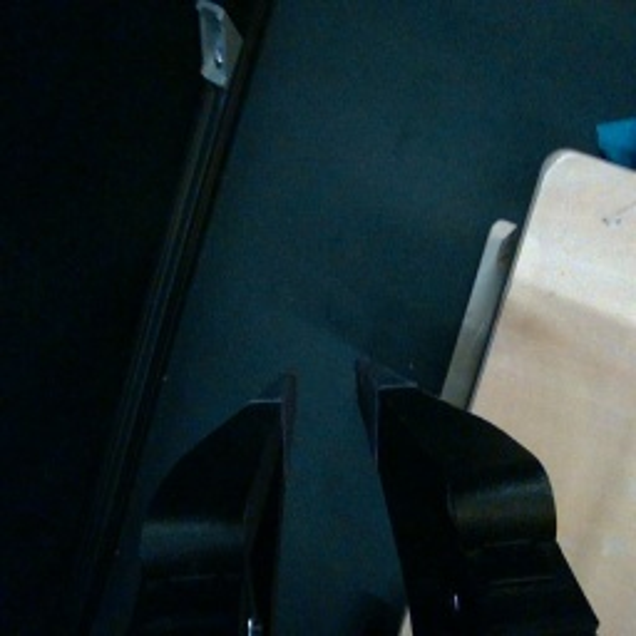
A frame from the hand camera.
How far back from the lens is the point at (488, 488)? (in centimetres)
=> Depth: 7.2 cm.
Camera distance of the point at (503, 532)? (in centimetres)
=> Close to 7.1 cm.
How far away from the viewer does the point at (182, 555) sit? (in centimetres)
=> It's about 6.9 cm away.
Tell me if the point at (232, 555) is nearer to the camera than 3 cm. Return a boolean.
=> false
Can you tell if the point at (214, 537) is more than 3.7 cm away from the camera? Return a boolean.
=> true
